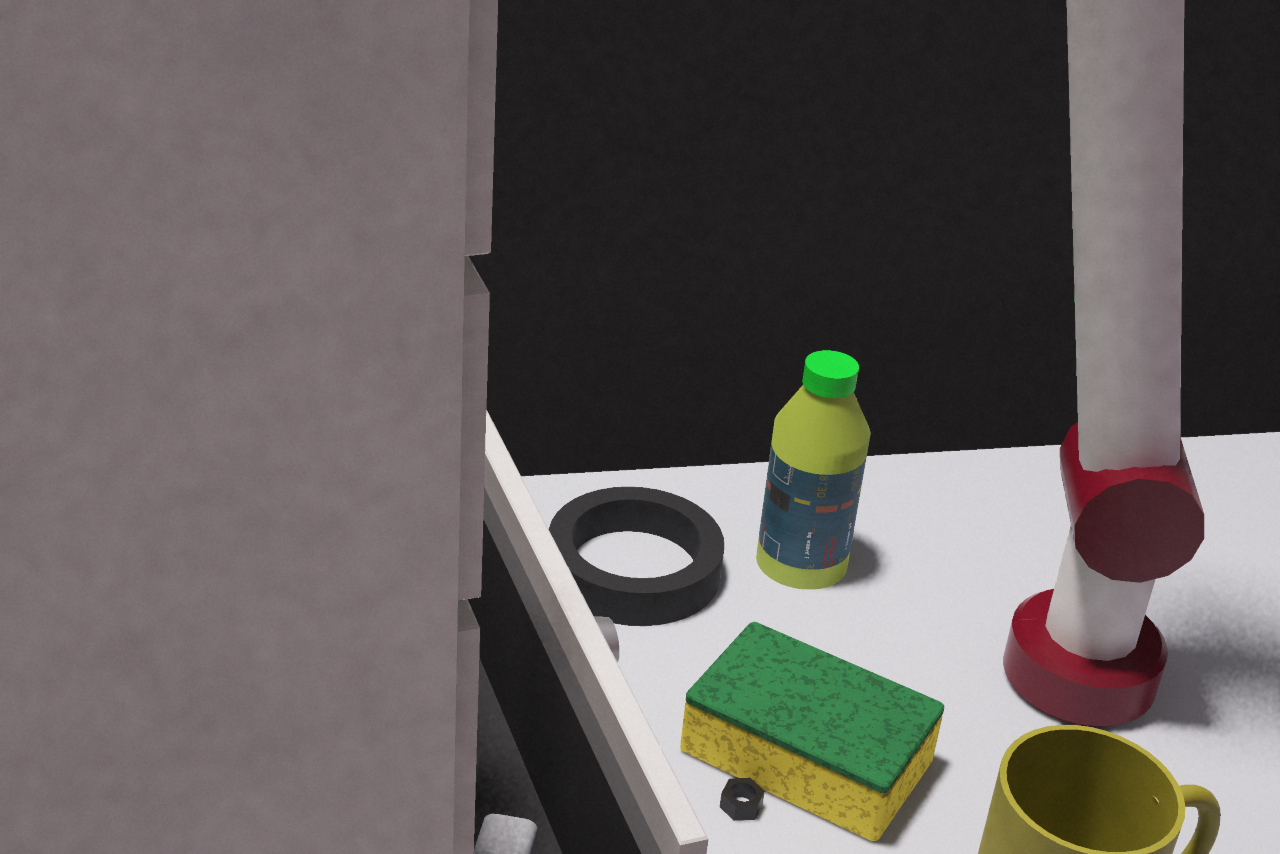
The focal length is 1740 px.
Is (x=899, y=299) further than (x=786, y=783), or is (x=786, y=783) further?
(x=899, y=299)

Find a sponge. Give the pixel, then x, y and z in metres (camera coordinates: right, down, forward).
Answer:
(812,729), at (0.086, 0.151, 0.866)

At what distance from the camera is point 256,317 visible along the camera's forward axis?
477 mm

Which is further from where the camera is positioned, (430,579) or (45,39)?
(430,579)

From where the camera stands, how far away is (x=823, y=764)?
33.51 inches

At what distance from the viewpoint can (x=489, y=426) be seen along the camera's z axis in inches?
36.10

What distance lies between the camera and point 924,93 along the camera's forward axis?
120.7 centimetres

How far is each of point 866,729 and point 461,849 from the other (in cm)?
29.2

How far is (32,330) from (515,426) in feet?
2.745

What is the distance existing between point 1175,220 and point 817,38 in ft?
1.374

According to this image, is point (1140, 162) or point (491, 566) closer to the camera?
point (1140, 162)

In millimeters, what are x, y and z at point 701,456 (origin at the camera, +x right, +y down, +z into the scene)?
(47, 23, 1340)

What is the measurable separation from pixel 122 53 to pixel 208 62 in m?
0.021

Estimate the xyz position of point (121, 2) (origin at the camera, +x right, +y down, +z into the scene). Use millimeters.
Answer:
(-125, -102, 418)

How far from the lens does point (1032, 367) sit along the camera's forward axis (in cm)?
135.9

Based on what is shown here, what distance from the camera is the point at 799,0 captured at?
3.771ft

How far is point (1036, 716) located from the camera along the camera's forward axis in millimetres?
946

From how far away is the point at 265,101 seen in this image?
1.457 ft
